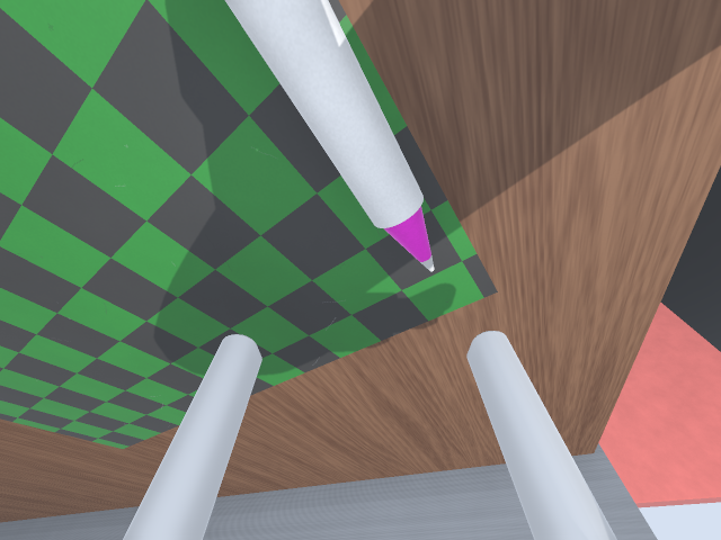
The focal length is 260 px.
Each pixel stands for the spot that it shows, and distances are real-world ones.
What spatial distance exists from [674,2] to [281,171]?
0.112 m

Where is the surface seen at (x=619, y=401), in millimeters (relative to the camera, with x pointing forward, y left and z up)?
(1009, -993, -504)

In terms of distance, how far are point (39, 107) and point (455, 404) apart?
268 mm

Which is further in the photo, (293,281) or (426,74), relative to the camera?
(293,281)

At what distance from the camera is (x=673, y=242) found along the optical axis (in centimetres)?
11.2

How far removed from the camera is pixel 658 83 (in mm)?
76

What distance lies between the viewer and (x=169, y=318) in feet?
0.451

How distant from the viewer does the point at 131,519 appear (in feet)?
1.557

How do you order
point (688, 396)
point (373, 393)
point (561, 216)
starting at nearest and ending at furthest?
point (561, 216), point (373, 393), point (688, 396)

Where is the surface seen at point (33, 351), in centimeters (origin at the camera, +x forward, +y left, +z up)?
(15.6, 19.4, -4.8)

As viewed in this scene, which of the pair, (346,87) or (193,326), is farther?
(193,326)

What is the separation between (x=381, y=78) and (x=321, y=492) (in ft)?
1.618

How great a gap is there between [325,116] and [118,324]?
0.158 m

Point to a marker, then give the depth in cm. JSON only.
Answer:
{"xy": [339, 110], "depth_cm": 6.1}

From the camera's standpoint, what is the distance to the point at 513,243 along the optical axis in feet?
0.366

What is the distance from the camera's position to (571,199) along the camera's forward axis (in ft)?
0.325

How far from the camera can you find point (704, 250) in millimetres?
1098

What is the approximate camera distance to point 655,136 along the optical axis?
85 millimetres
